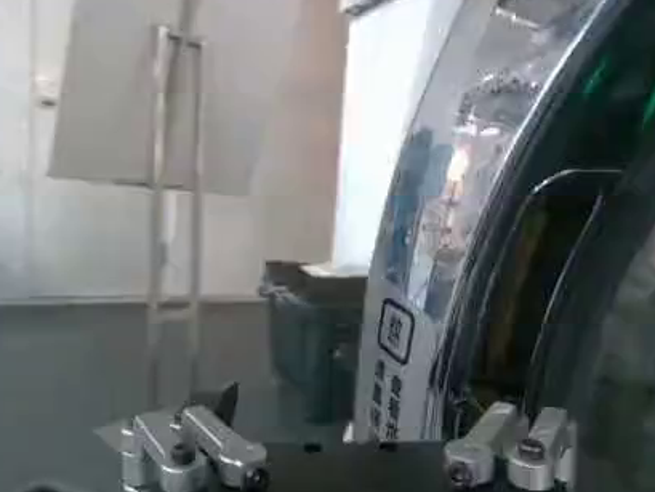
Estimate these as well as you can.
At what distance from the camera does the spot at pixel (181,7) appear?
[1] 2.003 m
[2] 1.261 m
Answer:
2
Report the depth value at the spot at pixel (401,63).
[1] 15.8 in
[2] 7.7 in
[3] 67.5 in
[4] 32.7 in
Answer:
3
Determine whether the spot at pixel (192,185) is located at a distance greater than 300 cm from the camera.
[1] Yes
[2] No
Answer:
2
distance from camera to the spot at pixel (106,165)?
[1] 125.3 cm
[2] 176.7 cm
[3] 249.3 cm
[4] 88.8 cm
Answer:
1
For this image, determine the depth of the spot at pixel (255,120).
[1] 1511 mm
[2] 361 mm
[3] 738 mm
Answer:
1
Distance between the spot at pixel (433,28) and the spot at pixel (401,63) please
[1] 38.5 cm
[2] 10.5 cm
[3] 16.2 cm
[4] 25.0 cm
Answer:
3
